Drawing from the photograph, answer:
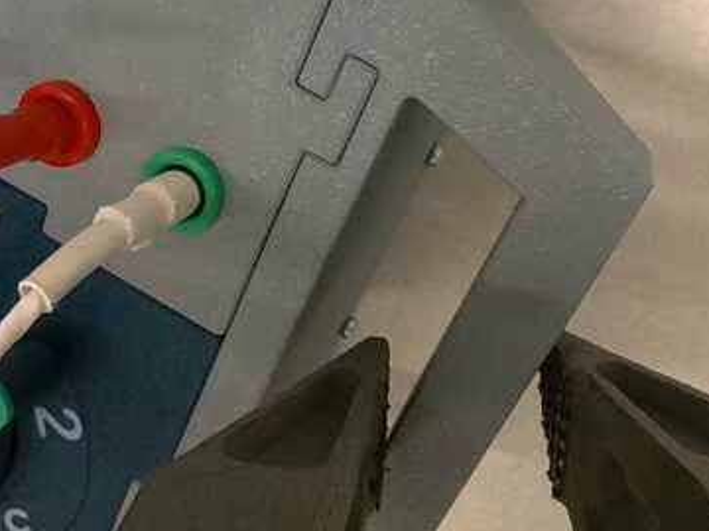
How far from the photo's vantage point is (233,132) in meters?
0.125

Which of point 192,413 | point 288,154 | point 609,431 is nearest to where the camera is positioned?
point 609,431

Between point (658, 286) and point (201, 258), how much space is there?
11.5cm

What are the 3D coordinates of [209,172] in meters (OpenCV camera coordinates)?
(-0.021, -0.014, 0.127)

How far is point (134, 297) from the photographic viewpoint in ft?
0.466

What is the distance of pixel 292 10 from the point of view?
11.5cm

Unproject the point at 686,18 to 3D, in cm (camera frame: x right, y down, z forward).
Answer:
(7.2, -5.4, 17.3)

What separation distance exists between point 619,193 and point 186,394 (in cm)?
7.9

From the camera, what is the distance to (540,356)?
0.384 feet

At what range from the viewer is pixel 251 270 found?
0.433ft

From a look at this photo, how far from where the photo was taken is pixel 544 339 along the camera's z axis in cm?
11.6

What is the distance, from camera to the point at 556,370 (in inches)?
4.86

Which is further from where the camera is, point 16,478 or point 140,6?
point 16,478

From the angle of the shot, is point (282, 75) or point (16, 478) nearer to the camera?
point (282, 75)

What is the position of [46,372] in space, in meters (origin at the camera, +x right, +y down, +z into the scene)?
(-0.053, 0.018, 0.151)

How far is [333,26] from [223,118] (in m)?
0.022

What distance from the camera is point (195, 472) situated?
0.086 m

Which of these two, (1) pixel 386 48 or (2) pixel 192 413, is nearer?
(1) pixel 386 48

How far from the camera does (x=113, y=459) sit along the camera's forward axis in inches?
6.16

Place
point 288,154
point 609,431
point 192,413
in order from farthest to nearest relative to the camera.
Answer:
1. point 192,413
2. point 288,154
3. point 609,431

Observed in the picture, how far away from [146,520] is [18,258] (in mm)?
84

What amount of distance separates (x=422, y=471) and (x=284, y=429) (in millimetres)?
39

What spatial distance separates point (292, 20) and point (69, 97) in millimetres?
38
